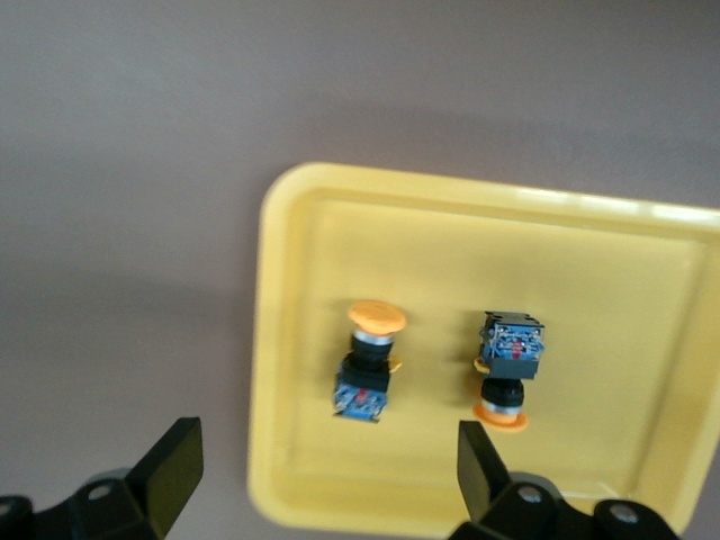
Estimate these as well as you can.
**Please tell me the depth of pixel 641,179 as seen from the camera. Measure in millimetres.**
From the lens, pixel 641,179 is about 290mm away.

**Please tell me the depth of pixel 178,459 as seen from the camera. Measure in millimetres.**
From the lens, pixel 178,459 is about 130mm away.

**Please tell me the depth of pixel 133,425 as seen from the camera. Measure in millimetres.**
From the lens, pixel 133,425 is about 325mm away.

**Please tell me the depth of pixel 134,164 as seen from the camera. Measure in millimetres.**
From the lens, pixel 134,164 is about 280mm away.

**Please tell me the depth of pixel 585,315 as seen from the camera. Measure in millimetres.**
From the lens, pixel 585,315 is about 312mm away.

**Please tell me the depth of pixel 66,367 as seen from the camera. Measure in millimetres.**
From the lens, pixel 66,367 is about 313mm away.

